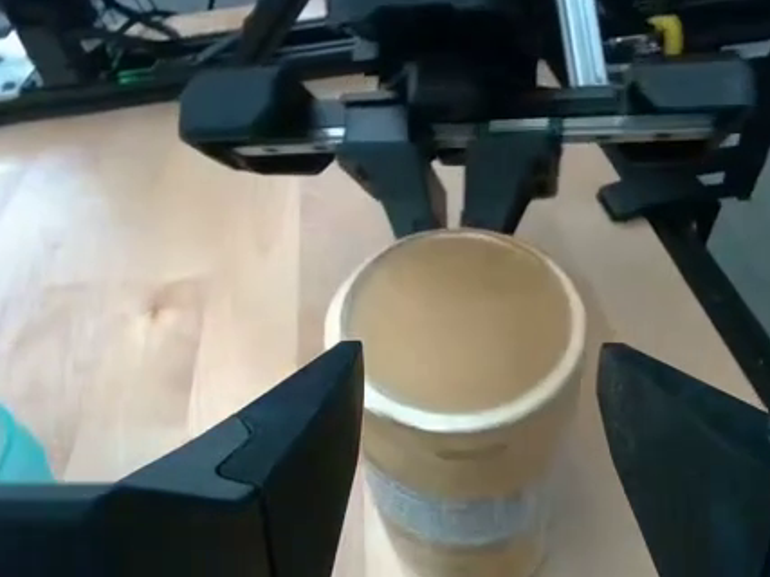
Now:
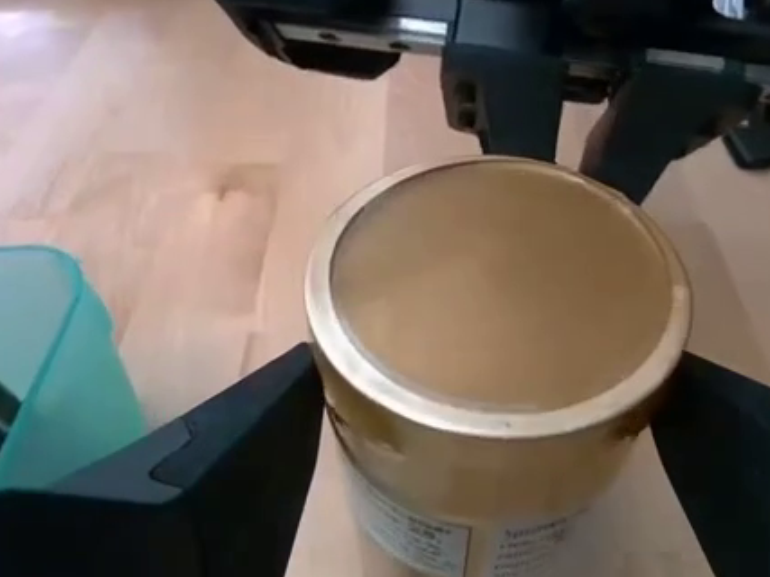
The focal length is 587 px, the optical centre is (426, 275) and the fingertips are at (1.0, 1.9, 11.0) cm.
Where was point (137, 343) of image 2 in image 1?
[82, 462]
